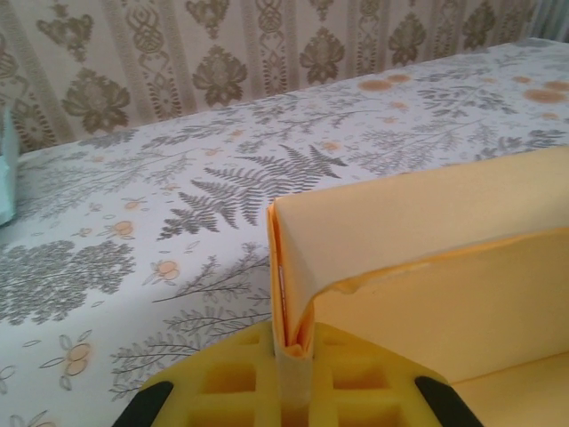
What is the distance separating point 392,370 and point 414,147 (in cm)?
26.9

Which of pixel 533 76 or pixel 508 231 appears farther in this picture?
pixel 533 76

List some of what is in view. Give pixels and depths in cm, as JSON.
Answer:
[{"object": "box", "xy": [427, 231], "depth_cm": 6.9}]

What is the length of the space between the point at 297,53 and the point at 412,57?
197 millimetres

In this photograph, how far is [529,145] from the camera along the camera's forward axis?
0.293 m

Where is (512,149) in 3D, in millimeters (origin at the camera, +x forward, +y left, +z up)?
(291, -191, 55)

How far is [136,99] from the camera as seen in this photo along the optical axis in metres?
0.396

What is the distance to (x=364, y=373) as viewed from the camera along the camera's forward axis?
7.1 centimetres

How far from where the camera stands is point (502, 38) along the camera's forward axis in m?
0.579

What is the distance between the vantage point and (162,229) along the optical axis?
0.237m

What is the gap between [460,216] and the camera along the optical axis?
0.238 feet

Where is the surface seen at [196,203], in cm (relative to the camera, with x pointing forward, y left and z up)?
(25.9, 6.8, 0.8)

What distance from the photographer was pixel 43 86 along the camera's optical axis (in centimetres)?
35.3

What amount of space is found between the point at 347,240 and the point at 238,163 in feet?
0.797

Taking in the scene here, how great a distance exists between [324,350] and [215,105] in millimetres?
412

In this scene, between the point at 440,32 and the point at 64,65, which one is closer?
the point at 64,65

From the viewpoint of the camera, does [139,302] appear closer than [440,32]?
Yes

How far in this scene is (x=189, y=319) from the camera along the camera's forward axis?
0.586 ft
